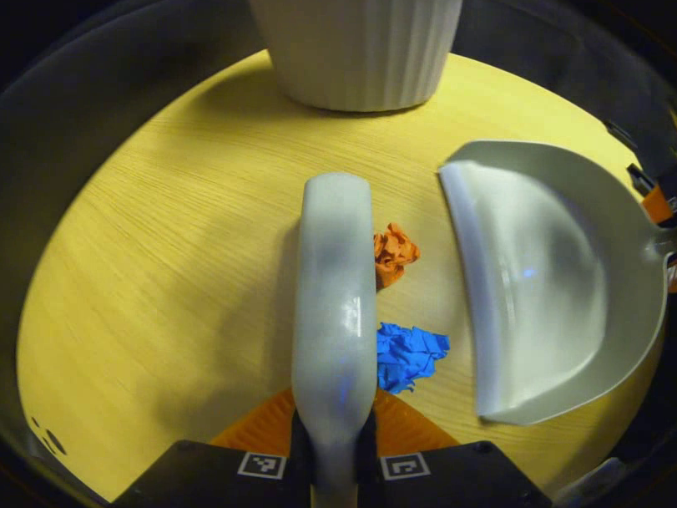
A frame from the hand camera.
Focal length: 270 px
(1) Checking: how far is pixel 335,262 from my camera right now? Measure in meters.
Solution: I'd say 0.124 m.
(2) Pixel 315,378 vs pixel 306,281, which is nearer the lens?
Solution: Looks like pixel 315,378.
(3) What depth would a depth sensor at the camera report for pixel 99,280? Measure in meters.
Solution: Pixel 99,280 sits about 0.147 m away.
(4) Estimate the camera's range to pixel 337,346. Measure in meters.
Solution: Maybe 0.106 m.
